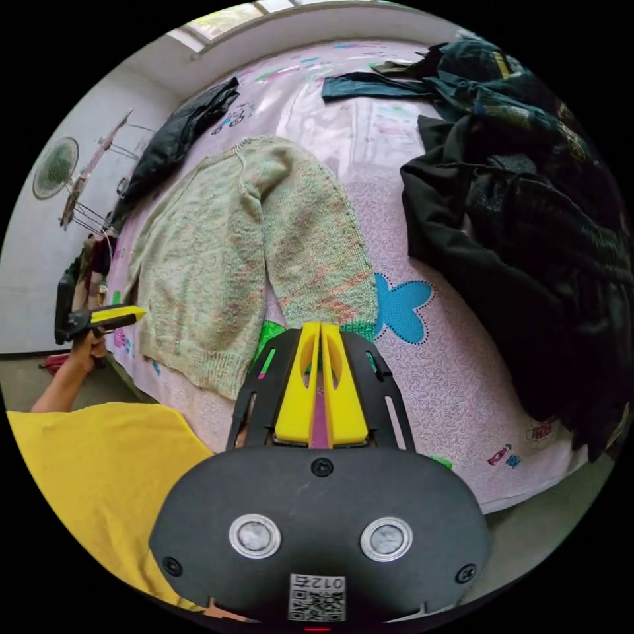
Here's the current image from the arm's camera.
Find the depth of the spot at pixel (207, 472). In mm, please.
38 millimetres.
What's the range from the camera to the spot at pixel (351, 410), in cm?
It's about 6.7 centimetres away.
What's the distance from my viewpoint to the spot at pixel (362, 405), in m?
I'd say 0.069 metres.
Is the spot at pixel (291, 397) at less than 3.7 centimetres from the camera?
No.
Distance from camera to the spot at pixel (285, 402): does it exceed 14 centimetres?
No.
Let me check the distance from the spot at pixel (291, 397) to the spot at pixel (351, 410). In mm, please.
Roughly 24 millimetres in a straight line.
